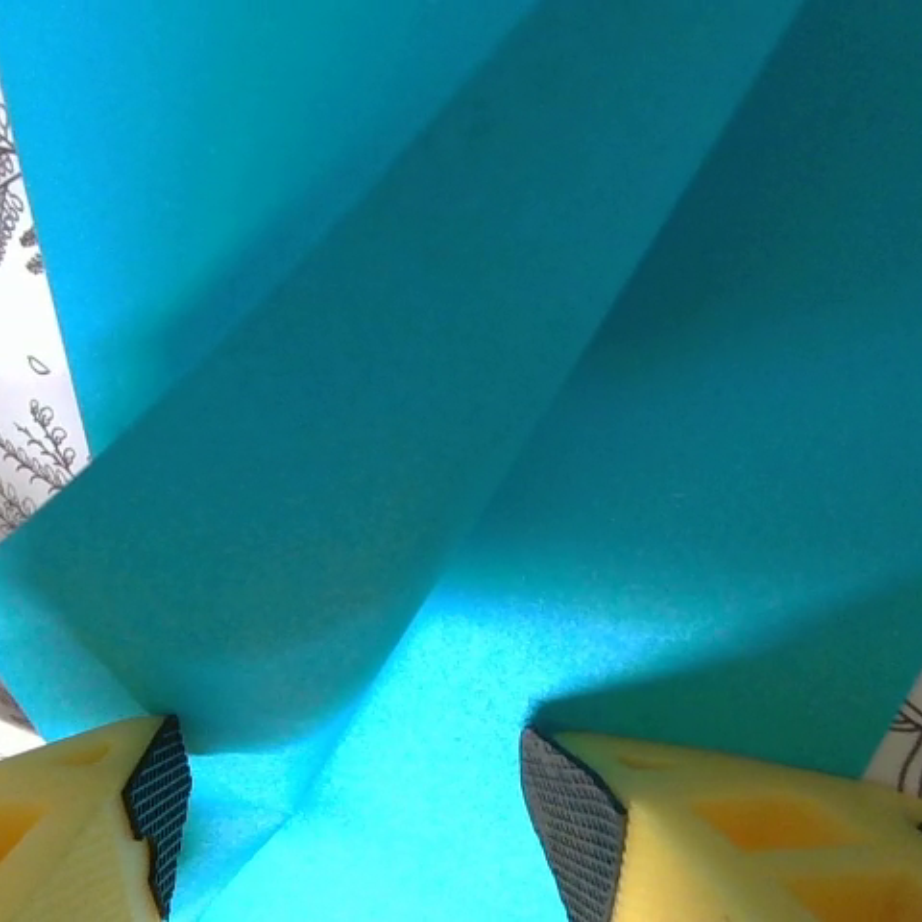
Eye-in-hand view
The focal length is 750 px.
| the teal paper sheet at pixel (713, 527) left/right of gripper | right |
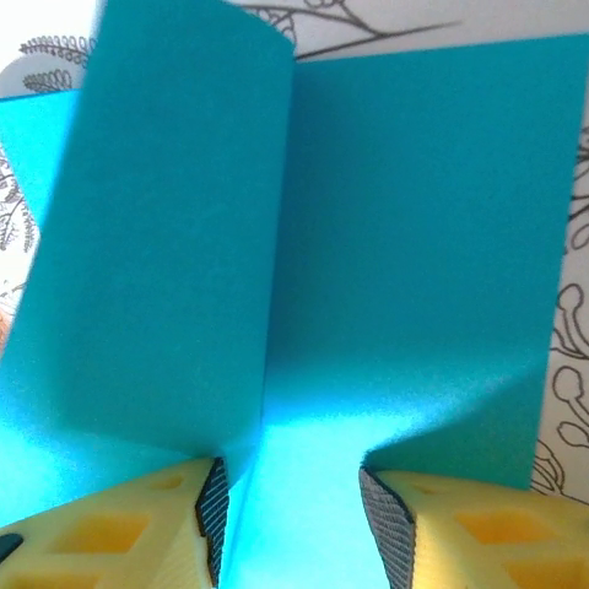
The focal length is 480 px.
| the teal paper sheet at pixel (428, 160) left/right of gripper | right |
